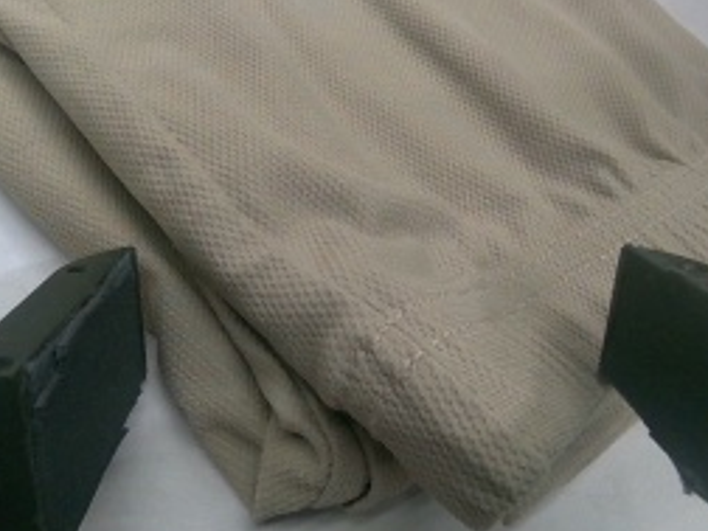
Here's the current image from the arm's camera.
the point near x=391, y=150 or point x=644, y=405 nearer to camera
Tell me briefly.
I'd say point x=644, y=405.

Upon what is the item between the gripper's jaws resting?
It is resting on a white surface.

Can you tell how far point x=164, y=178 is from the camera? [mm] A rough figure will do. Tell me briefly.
Roughly 89 millimeters.

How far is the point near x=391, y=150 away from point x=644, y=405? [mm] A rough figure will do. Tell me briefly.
approx 59 millimeters

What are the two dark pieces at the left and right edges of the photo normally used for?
Gripping and holding objects

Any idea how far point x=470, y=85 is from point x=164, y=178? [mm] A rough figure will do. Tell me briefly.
About 75 millimeters, straight-line.

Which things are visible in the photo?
Beige textured fabric item, white surface, two dark gripper jaws

